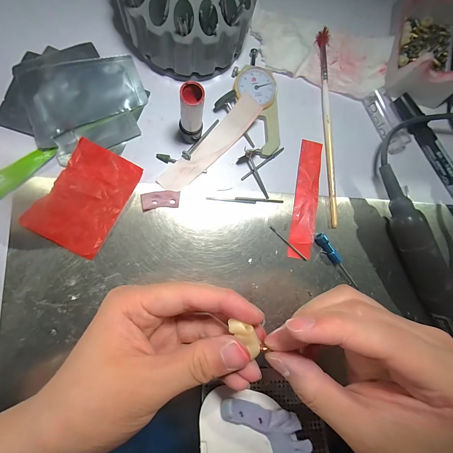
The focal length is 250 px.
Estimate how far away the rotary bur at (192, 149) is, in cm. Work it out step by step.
Edges: (217, 119), (185, 159)
Real size ≈ 4.4 cm
Size in the image = √((217 − 185)² + (159 − 119)²) = 51 px
Distance = focal length × real size / size in the image = 250 × 4.4 / 51 = 21.6 cm
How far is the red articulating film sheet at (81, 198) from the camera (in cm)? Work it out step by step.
Edges: (109, 150), (55, 243)
Real size ≈ 8.4 cm
Size in the image = √((109 − 55)² + (243 − 150)²) = 108 px
Distance = focal length × real size / size in the image = 250 × 8.4 / 108 = 19.4 cm
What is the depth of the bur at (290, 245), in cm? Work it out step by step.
Edges: (269, 227), (306, 260)
Real size ≈ 4.4 cm
Size in the image = √((306 − 269)² + (260 − 227)²) = 50 px
Distance = focal length × real size / size in the image = 250 × 4.4 / 50 = 22.0 cm
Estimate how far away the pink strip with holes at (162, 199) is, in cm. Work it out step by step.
Edges: (141, 202), (179, 198)
Real size ≈ 3.2 cm
Size in the image = √((179 − 141)² + (202 − 198)²) = 38 px
Distance = focal length × real size / size in the image = 250 × 3.2 / 38 = 21.1 cm
